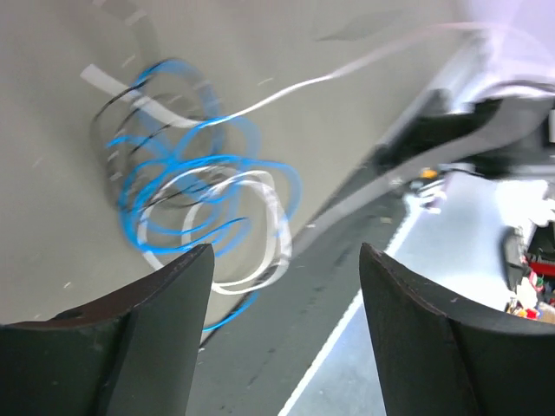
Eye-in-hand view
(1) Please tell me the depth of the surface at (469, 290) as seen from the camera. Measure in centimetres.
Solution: That's 64.2 cm.
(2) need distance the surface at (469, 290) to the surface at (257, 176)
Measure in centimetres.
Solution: My estimate is 55.2 cm.
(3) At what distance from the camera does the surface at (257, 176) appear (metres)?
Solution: I'd estimate 0.286 m.
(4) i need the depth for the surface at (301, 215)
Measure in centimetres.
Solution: About 32.5 cm from the camera.
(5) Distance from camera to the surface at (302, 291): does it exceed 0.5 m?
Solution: no
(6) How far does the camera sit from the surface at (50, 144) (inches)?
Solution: The surface at (50, 144) sits about 7.4 in away.
